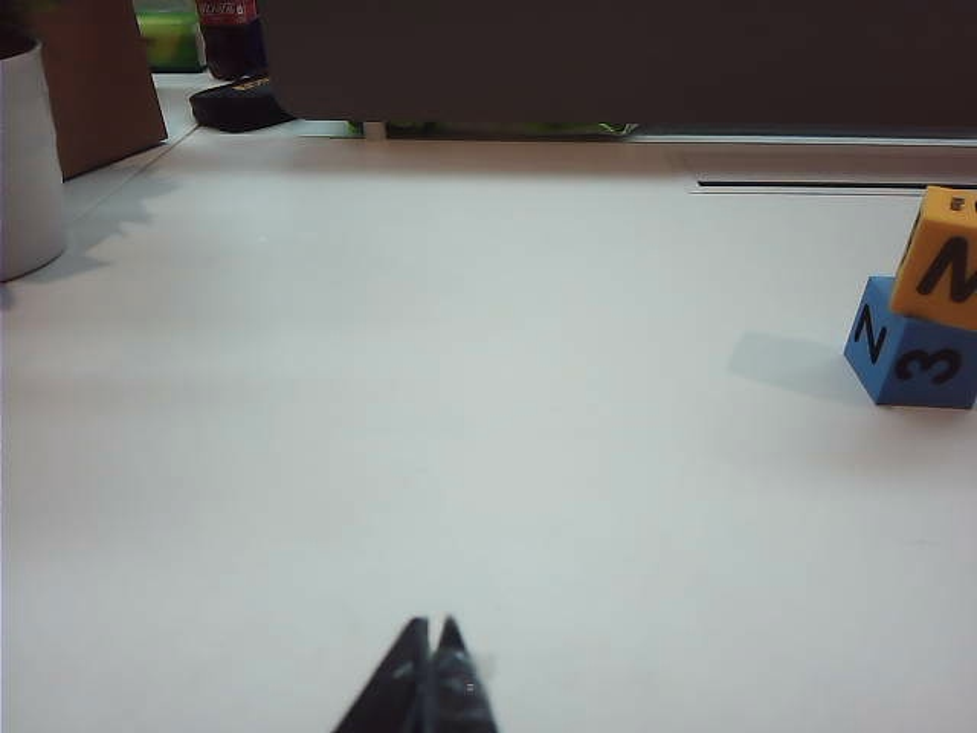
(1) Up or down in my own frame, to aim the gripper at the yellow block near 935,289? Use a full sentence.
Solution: To aim directly at the yellow block near 935,289, the end effector must shift, in its own frame, down.
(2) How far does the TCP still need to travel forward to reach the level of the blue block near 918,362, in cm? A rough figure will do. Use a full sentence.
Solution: Ignoring sideways offset, the blue block near 918,362 is ahead of the fingertips along the approach axis by 24 centimetres.
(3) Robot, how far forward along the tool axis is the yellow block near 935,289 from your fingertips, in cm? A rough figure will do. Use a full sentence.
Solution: In the gripper's forward direction, the gap from the tips to the yellow block near 935,289 measures 24 centimetres.
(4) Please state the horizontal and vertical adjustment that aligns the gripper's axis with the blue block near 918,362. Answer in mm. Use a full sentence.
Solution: The alignment correction needed for the blue block near 918,362 in the tool frame is 216 millimetres to the right and 88 millimetres down.
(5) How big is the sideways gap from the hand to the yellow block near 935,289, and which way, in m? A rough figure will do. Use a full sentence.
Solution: The left-right offset of the yellow block near 935,289 with respect to the end effector is 0.21 metres to the right.
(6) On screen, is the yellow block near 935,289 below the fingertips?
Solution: No.
